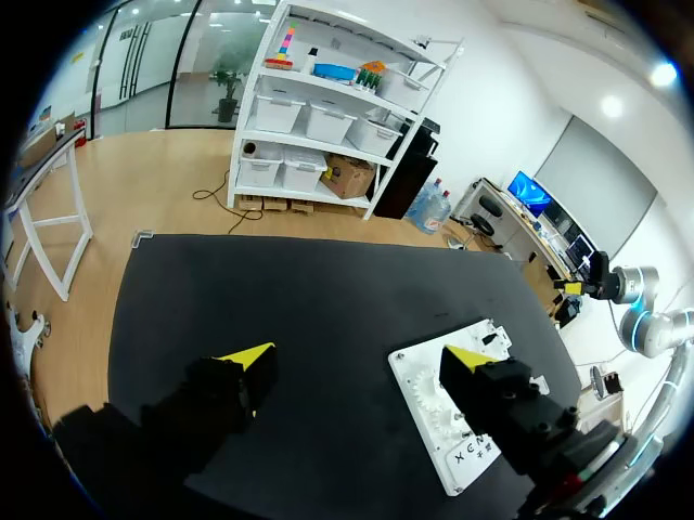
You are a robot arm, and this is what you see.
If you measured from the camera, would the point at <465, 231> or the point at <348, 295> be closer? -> the point at <348, 295>
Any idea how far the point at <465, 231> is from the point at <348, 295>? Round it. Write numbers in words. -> two hundred sixty-five centimetres
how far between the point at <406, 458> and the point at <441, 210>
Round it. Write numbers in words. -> two hundred four centimetres
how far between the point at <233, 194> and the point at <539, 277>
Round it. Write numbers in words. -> two hundred thirty centimetres
